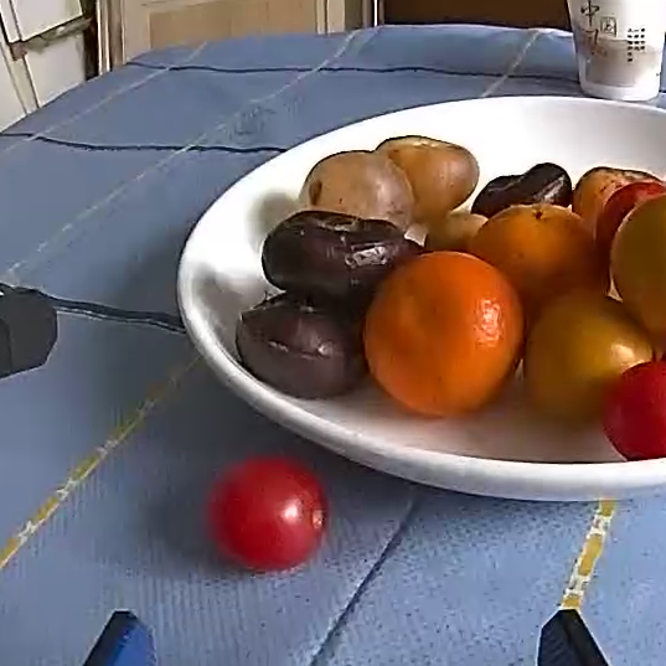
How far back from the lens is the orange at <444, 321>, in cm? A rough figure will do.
20 cm
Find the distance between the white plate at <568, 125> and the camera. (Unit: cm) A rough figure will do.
34 cm
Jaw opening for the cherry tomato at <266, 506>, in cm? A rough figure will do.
3 cm
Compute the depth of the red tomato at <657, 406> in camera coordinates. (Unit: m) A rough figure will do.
0.17 m
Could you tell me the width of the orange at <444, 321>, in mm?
43 mm
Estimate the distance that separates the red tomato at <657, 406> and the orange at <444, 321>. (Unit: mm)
60 mm
